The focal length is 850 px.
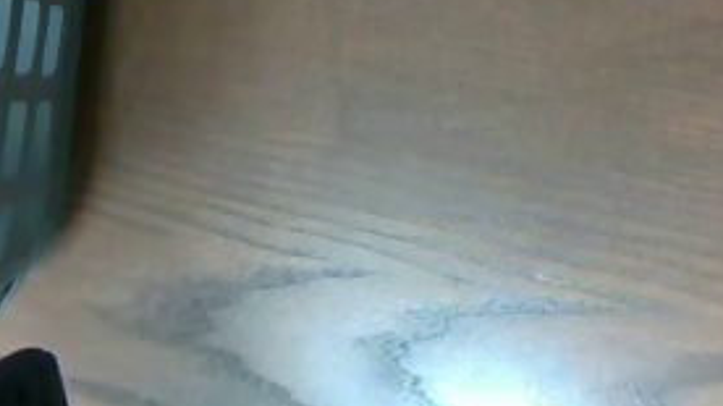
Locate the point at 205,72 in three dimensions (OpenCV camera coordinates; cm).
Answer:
(-6.7, -5.8, 37.9)

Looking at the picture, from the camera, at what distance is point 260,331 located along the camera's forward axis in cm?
38.6

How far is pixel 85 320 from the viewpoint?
15.68 inches

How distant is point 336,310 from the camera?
0.38 meters

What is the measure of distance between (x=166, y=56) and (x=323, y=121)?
75 millimetres

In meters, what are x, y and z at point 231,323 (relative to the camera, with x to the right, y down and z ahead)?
(-0.055, 0.051, 0.388)

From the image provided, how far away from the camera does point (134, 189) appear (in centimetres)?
38.9

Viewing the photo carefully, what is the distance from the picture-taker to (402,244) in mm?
372

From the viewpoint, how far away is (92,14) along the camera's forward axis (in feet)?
1.26

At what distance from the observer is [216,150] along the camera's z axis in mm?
381

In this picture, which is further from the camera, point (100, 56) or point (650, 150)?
point (100, 56)

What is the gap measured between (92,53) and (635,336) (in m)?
0.27

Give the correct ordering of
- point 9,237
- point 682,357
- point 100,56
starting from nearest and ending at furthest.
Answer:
1. point 9,237
2. point 682,357
3. point 100,56

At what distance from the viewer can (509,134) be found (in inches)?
14.18

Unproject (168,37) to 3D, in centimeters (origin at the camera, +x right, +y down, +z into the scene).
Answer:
(-8.3, -7.3, 38.0)

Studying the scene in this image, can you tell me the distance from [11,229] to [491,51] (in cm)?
20.0

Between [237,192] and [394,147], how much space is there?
2.81 inches

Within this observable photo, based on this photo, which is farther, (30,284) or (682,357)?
(30,284)

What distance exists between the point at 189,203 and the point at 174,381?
0.08m

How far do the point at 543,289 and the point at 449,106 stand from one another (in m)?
0.09

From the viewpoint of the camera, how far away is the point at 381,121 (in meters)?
0.37

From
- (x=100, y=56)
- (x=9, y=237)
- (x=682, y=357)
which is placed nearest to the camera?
(x=9, y=237)
